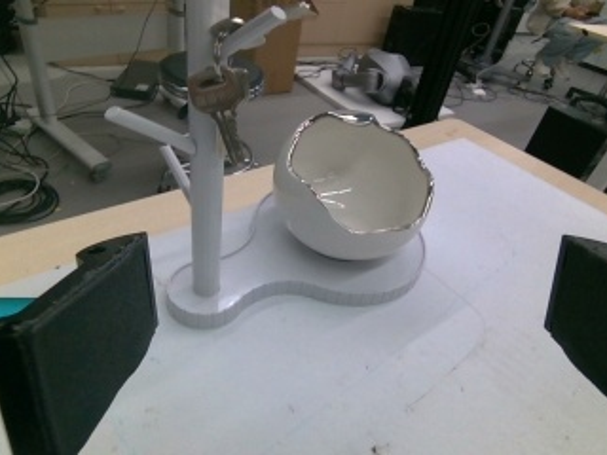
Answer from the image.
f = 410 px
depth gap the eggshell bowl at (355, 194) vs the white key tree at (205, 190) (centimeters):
14.3
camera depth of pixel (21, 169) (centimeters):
141.1
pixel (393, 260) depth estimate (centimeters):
37.3
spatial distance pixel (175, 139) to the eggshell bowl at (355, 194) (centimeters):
20.9
